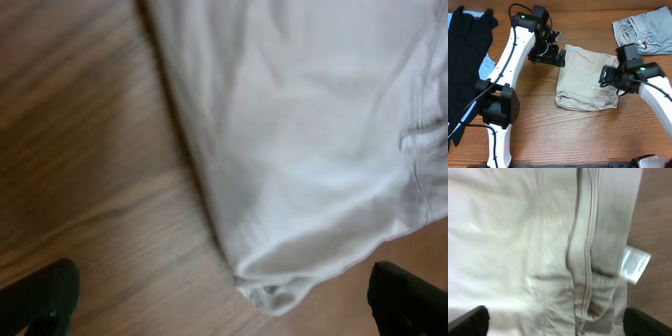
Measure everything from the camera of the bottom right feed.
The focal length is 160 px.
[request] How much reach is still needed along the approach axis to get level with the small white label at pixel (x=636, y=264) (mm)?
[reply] Estimated 109 mm.
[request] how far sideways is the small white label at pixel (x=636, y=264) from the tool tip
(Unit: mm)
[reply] From here, 101 mm to the right.
